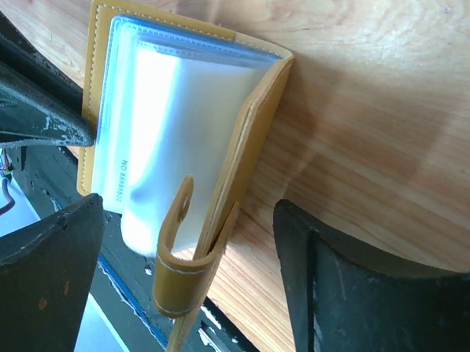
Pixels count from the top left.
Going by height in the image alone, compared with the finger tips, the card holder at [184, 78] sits higher.
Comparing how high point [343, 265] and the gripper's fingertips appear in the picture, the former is lower.
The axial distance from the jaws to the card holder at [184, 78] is 0.7 in.
